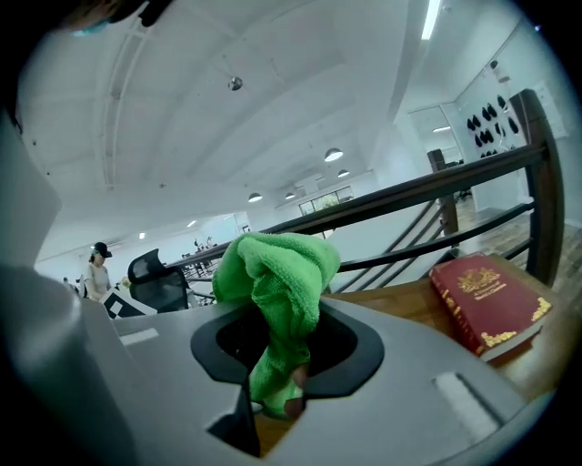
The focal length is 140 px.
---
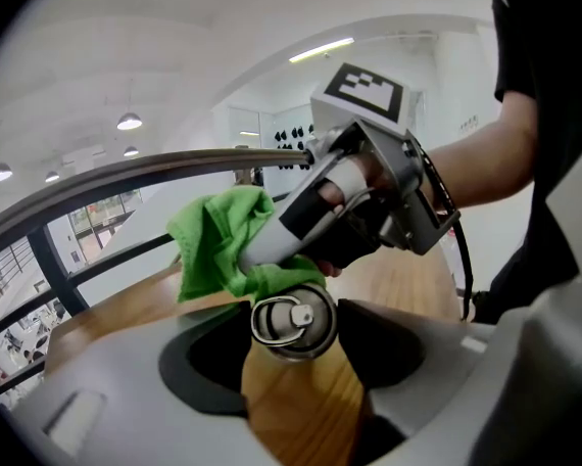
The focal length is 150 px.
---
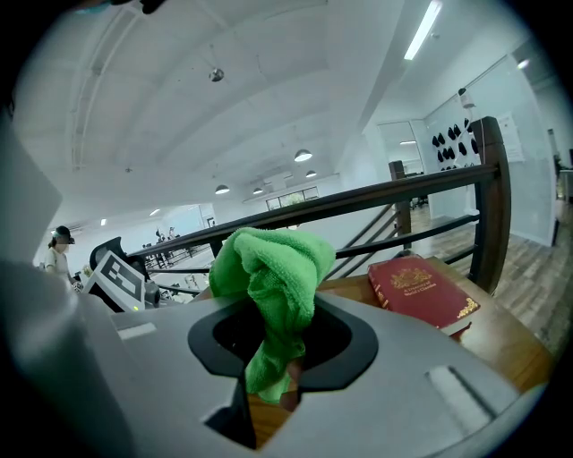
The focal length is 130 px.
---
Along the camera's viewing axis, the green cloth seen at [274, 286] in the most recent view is 0.07 metres out.
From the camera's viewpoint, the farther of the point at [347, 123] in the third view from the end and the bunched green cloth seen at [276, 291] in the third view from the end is the point at [347, 123] in the third view from the end.
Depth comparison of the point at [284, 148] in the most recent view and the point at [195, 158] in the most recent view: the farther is the point at [284, 148] in the most recent view.
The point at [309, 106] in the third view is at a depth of 2.73 metres.
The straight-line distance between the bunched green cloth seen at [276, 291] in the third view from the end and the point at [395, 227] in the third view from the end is 1.98 metres.
